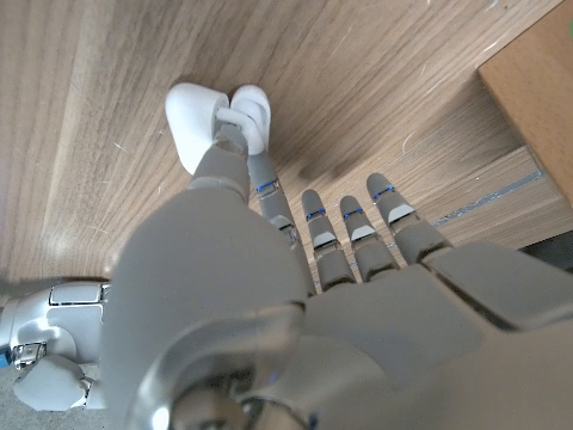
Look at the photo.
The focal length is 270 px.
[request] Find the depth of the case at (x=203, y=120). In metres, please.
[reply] 0.131 m
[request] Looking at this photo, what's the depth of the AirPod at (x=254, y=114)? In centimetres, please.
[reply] 14.3 cm
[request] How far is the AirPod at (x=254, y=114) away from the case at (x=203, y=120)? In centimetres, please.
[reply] 2.8 cm
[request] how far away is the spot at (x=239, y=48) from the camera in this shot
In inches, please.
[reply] 5.2 in
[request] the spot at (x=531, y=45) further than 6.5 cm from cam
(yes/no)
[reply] yes
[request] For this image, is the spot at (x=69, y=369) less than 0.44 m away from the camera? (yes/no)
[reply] yes
